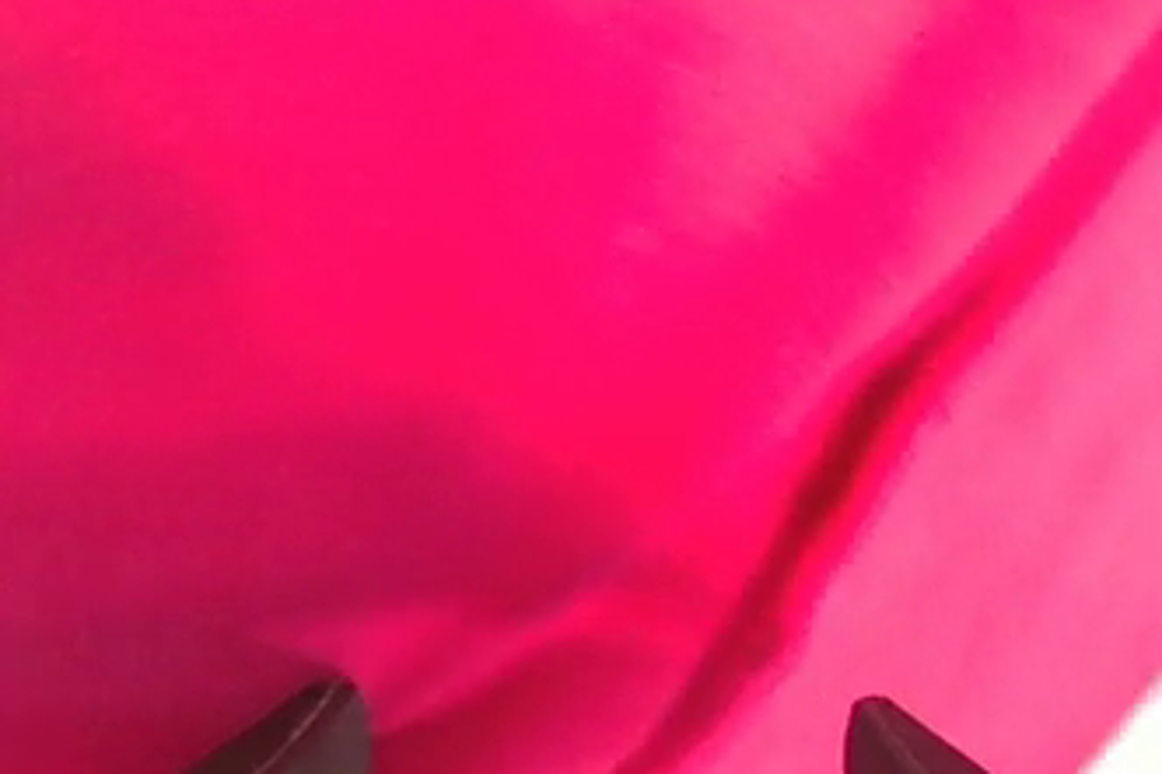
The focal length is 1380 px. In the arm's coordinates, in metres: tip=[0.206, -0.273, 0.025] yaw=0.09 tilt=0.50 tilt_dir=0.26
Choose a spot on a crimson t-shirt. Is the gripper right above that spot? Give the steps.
Crimson t-shirt: pixel (390, 222)
Going straight down, the gripper lands at: (544, 645)
Gap right in the image: about -0.012 m
Gap up in the image: about 0.059 m
Image right, in the arm's axes = (cos(yaw), sin(yaw)) = (cos(0.09), sin(0.09)) = (0.996, 0.090)
Image up, in the arm's axes = (-sin(yaw), cos(yaw)) = (-0.090, 0.996)
Move = gap right * image right + gap up * image up = -0.012 * (0.996, 0.090) + 0.059 * (-0.090, 0.996) = (-0.017, 0.058) m
Target = tip + move = (0.206, -0.273) + (-0.017, 0.058) = (0.189, -0.215) m
Length of the move = sqrt((-0.017)^2 + 0.058^2) = 0.060 m
Lined up (within 0.02 m)? 0.060 >= 0.02, so no
